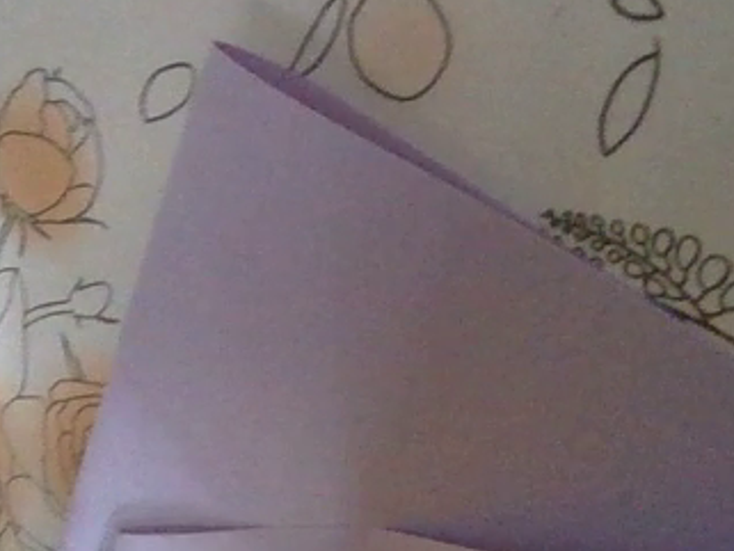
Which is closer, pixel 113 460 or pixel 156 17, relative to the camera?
pixel 156 17

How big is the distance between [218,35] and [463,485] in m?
0.046

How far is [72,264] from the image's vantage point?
10.0cm

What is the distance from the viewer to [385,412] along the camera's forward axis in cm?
8.1

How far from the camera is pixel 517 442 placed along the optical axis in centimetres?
7.5

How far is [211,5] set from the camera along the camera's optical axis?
80mm

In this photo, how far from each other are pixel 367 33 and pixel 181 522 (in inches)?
2.37

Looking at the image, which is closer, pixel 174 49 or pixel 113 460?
pixel 174 49

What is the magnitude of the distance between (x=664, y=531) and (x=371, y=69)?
0.044m

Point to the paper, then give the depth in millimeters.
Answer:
[497,405], 75 millimeters

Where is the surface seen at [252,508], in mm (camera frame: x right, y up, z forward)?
(-12, -25, 95)

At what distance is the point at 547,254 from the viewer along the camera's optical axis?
0.070 meters

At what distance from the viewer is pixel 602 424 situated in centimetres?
7.1

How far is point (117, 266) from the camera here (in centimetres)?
9.7

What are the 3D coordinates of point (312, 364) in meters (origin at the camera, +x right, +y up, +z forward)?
(-0.005, -0.008, 0.084)

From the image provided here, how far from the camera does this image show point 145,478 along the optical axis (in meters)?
0.103
